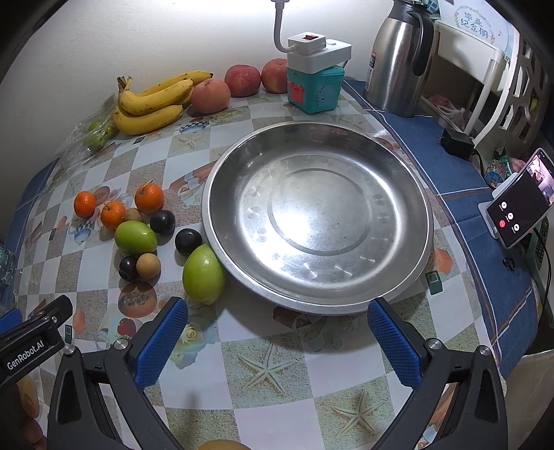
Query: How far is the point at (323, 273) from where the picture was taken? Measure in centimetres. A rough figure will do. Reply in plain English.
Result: Seen from the camera, the point at (323, 273) lies at a depth of 19 centimetres.
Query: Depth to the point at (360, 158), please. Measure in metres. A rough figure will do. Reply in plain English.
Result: The distance from the camera to the point at (360, 158) is 0.25 metres.
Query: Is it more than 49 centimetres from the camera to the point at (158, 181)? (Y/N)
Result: N
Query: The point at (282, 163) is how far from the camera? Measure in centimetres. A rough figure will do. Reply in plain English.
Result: The depth of the point at (282, 163) is 25 centimetres.
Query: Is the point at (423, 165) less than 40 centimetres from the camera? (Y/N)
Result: Y
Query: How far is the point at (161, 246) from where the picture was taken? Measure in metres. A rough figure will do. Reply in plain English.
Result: Seen from the camera, the point at (161, 246) lies at a depth of 0.21 metres.
